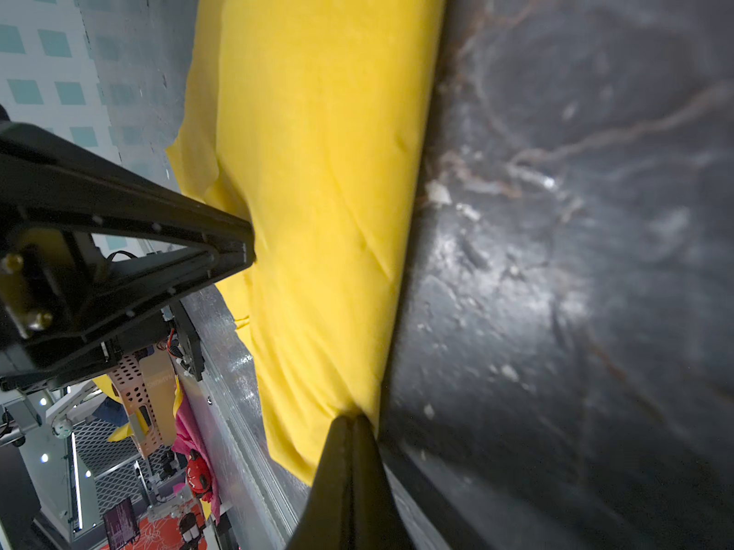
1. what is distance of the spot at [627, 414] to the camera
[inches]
About 1.7 in.
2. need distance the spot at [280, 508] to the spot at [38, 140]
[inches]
About 9.6 in.
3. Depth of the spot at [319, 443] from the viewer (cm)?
About 10.9 cm.
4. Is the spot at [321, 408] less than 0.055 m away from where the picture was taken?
No.
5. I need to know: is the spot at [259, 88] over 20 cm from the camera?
No.
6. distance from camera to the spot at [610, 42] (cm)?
About 3.4 cm.
